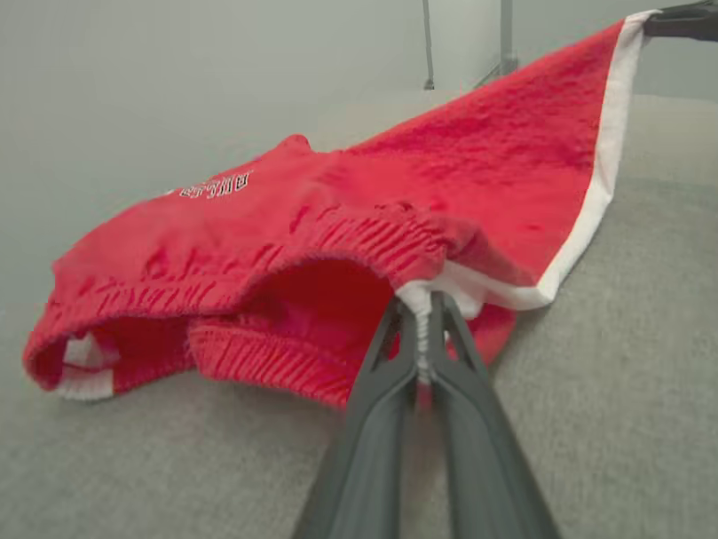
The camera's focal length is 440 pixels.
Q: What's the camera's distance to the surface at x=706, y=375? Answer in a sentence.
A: It's about 167 mm away.
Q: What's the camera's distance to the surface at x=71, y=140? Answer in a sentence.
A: It's about 568 mm away.
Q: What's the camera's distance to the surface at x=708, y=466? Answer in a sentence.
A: It's about 137 mm away.
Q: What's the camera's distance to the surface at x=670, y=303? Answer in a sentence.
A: It's about 201 mm away.
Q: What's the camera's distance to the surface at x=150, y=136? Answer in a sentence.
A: It's about 643 mm away.
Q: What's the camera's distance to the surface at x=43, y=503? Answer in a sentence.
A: It's about 173 mm away.
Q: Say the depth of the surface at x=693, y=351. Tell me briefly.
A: About 177 mm.
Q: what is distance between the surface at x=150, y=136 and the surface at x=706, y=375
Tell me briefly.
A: About 686 mm apart.
